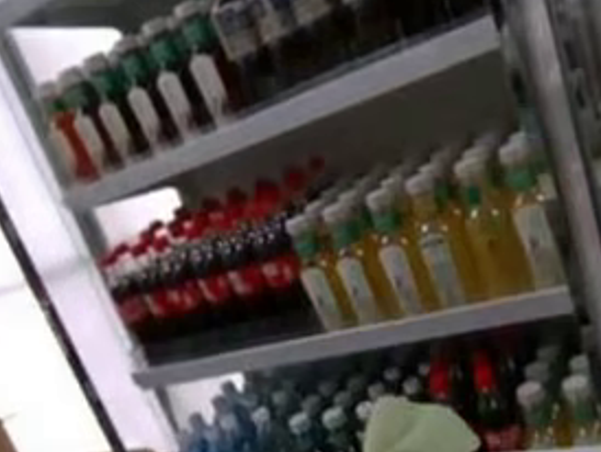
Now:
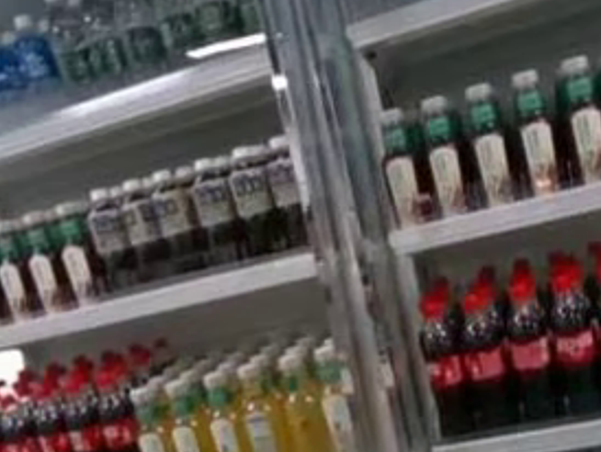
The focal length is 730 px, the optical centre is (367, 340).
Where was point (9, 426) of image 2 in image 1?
[167, 271]
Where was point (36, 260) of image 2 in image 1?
[164, 78]
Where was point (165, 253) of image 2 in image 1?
[304, 47]
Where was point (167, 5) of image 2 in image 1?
out of view
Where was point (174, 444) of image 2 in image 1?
[340, 278]
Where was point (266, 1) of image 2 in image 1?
out of view
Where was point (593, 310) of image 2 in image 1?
out of view
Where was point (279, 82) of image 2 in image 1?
out of view
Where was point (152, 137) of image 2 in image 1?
out of view
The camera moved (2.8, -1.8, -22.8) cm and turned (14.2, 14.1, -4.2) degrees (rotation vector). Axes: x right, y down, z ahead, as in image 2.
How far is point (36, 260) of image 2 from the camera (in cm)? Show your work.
Same point in image 1: (164, 78)
Lens distortion: small
Without the rotation = (164, 78) rotated by (-14.2, -14.1, 4.2) degrees = (-14, 233)
Shift in x = -14 − 36 = -50 px
Pixels from centre = -14 − 367 = -381 px
Depth = (focal length × move right − pixels from centre × move ahead) / shift = (730 × 2.8 − (-381) × (-22.8)) / (-50) = (2044 − 8686.8) / (-50) = -6642.8 / (-50) = 132.9 cm
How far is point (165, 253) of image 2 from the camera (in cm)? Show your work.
Same point in image 1: (304, 47)
Lens distortion: small
Without the rotation = (304, 47) rotated by (-14.2, -14.1, 4.2) degrees = (140, 223)
Shift in y = 223 − 253 = -30 px
Pixels from centre = 223 − 340 = -117 px
Depth = (focal length × move down − pixels from centre × move ahead) / shift = (730 × (-1.8) − (-117) × (-22.8)) / (-30) = (-1314 − 2667.6) / (-30) = -3981.6 / (-30) = 132.7 cm
